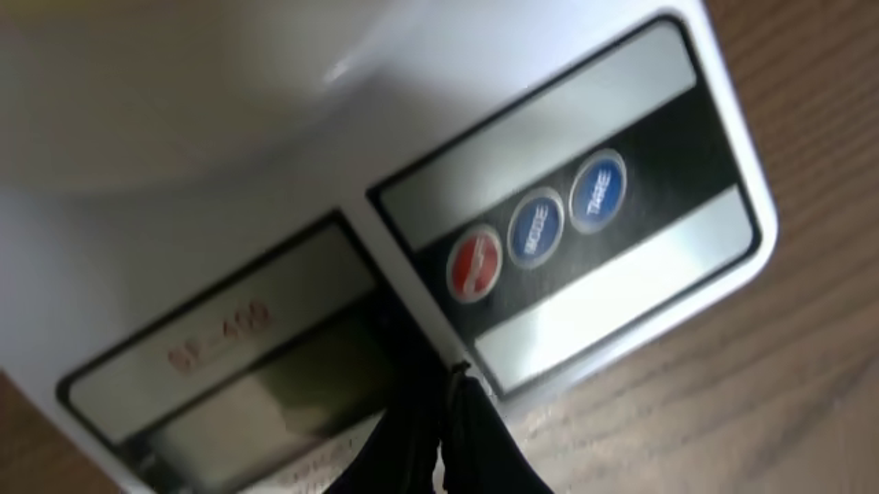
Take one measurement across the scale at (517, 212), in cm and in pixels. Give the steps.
True span ≈ 15.1 cm
Opposite edges: (33, 401), (733, 98)
Apparent span = √((733 - 33)² + (401 - 98)²) = 763 px
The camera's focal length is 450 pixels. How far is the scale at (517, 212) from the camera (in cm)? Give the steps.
Distance from the camera = focal length × true span / apparent span = 450 × 15.1 / 763 = 8.9 cm
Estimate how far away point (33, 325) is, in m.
0.084
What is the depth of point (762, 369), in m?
0.118
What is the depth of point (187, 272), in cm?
8.4
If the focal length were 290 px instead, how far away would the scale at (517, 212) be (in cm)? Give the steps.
Distance from the camera = focal length × true span / apparent span = 290 × 15.1 / 763 = 5.7 cm
